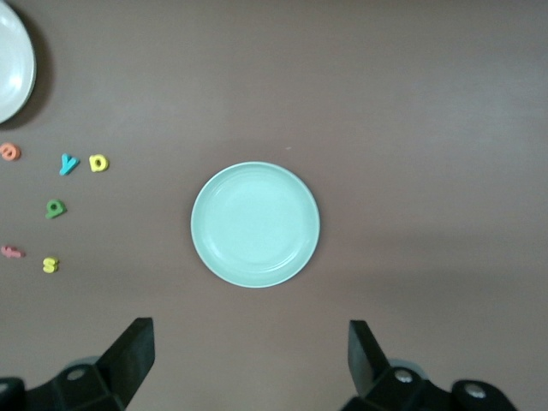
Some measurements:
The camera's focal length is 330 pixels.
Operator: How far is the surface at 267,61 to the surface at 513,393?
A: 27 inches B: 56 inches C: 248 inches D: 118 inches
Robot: A
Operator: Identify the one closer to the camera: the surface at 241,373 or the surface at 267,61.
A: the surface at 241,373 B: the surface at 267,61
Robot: B
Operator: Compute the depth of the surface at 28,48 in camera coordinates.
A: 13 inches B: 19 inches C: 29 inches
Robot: B
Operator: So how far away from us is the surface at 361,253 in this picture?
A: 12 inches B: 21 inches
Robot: B
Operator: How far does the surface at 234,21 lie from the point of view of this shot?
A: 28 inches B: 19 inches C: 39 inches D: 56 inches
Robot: B
